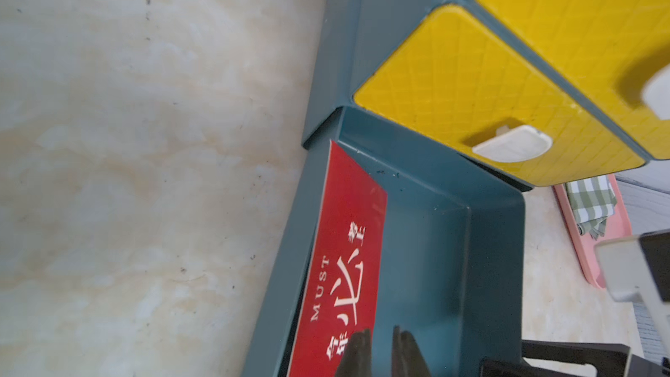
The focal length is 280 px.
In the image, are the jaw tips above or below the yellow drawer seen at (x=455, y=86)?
below

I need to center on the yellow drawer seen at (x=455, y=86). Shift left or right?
right

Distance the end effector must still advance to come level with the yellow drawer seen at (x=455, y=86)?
about 66 mm

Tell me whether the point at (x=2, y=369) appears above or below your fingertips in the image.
below

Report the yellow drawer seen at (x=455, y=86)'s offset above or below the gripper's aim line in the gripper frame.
65 mm up

